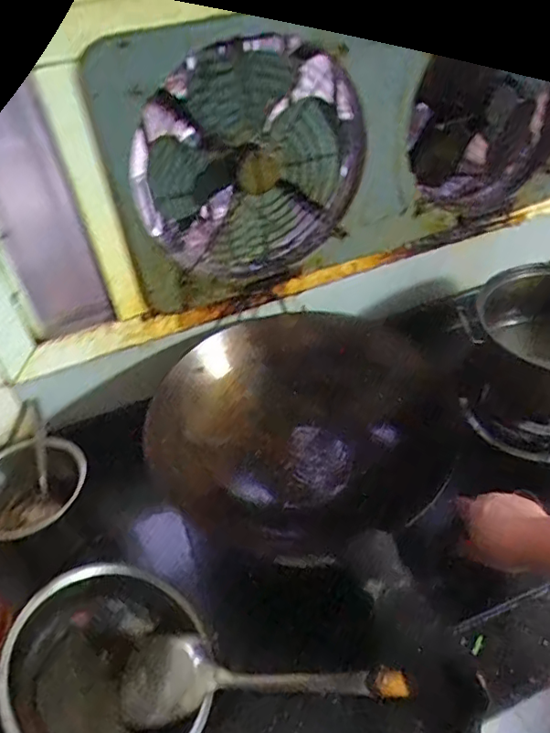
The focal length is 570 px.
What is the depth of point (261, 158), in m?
0.73
